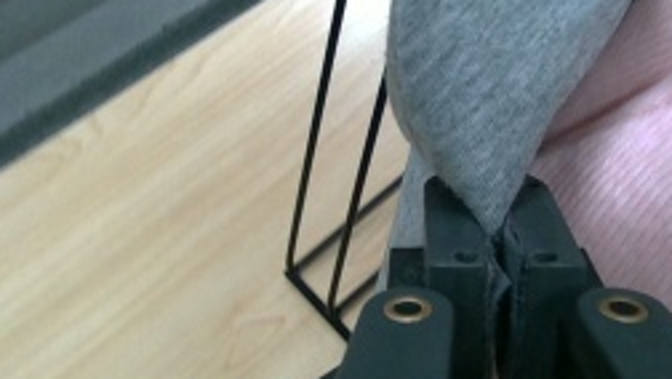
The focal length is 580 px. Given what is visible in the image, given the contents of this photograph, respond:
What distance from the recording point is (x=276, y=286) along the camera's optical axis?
0.277 meters

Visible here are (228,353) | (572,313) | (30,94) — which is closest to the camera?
(572,313)

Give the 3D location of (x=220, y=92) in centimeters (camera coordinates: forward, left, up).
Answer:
(35.5, 6.7, 5.8)

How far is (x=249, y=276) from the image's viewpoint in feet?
0.927

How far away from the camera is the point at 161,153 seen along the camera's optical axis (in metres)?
0.338

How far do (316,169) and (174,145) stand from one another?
8.5cm

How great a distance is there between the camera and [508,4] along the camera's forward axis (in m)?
0.082

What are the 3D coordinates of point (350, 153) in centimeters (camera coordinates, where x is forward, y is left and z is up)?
(31.1, -0.9, 1.9)

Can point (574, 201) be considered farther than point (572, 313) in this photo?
Yes

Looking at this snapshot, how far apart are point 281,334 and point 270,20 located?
21.3 cm

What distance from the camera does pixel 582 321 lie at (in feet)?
0.213

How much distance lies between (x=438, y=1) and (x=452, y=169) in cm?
2.6

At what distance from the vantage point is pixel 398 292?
0.073 m

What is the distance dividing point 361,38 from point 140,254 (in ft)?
0.579

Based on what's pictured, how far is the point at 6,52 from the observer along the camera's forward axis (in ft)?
4.591

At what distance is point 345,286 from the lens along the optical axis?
10.55 inches

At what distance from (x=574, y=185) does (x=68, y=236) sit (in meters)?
0.286

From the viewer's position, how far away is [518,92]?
8.6cm

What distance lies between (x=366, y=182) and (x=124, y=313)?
0.424 ft

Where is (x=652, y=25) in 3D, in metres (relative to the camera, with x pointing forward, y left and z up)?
(0.098, -0.058, 0.030)

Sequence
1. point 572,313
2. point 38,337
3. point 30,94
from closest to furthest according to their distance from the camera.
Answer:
point 572,313 < point 38,337 < point 30,94

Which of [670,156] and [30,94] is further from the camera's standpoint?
[30,94]

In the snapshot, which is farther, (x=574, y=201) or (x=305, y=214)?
(x=305, y=214)
